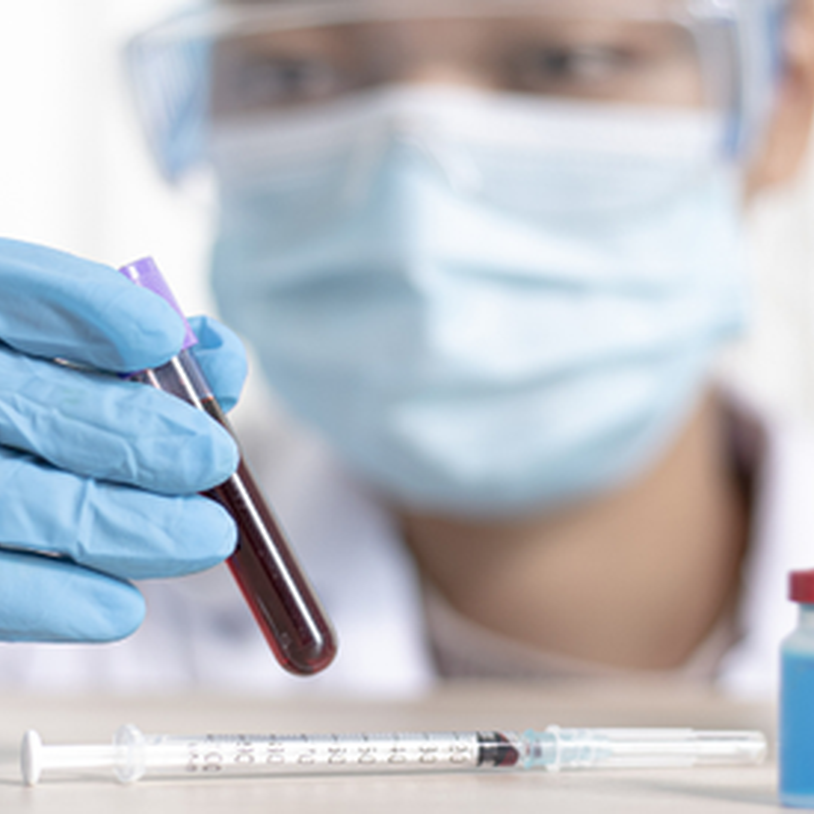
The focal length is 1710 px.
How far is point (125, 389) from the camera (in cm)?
28.3
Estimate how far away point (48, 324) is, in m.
0.280
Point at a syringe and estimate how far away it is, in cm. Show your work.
Location: (395, 750)
Edge pixels: (22, 756), (762, 744)
Span in pixels = sqrt((762 - 22)**2 + (756 - 744)**2) = 740 px
Real span ~ 12.1 cm
Distance from the camera = focal length * real span / span in pixels = 1710 * 12.1 / 740 = 28.0 cm
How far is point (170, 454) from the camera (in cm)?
27.6
